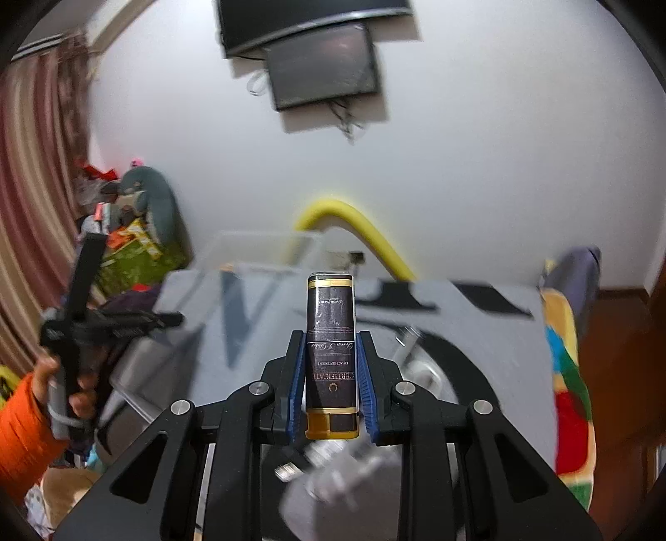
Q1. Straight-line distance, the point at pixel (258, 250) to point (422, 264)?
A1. Roughly 0.955 m in a straight line.

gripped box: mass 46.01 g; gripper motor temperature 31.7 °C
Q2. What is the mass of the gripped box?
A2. 46.01 g

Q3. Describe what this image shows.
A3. A black gripper with blue pads holds a small dark box with gold trim above a grey and black patterned surface in a room, while a person in an orange sleeve holds another black device at the left.

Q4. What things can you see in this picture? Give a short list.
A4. Gripper, dark box, screens, curtain, hand, yellow tube, bed

